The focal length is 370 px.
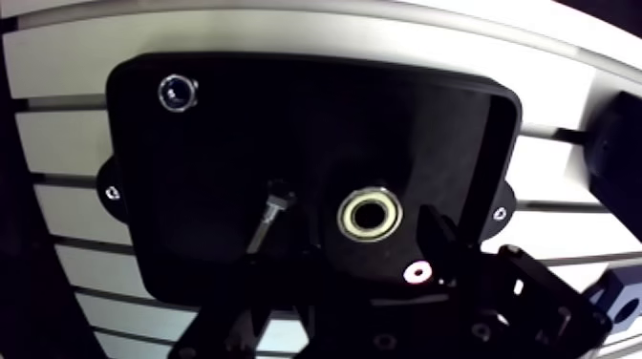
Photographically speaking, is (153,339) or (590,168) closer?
(590,168)

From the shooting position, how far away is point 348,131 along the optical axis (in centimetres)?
17.1

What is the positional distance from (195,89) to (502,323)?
0.485 feet

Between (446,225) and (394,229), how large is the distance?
0.041 metres

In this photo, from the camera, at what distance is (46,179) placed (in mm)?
198

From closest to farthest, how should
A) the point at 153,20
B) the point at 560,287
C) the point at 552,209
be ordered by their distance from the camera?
1. the point at 560,287
2. the point at 153,20
3. the point at 552,209

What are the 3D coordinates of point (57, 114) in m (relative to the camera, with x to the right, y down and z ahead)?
(-0.143, -0.040, 0.172)

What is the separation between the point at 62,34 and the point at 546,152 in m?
0.281

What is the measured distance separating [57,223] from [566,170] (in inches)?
13.29

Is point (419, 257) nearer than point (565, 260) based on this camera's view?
Yes

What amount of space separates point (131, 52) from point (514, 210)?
0.228m

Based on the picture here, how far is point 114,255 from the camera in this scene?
0.222 metres

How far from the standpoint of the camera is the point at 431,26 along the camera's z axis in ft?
0.504

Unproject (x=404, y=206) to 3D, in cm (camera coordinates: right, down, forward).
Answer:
(5.2, 1.3, 19.3)

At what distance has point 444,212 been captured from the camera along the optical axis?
0.643ft

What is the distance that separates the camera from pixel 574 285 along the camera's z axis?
0.243 m

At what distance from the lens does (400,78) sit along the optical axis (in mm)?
154

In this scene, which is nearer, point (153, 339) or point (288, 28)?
point (288, 28)

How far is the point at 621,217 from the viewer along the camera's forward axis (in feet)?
0.535

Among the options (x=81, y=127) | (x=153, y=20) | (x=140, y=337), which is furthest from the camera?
(x=140, y=337)

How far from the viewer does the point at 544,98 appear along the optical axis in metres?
0.168

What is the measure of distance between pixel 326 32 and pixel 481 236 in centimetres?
13.9

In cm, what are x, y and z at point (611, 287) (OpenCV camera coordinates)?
(26.9, 9.2, 23.0)
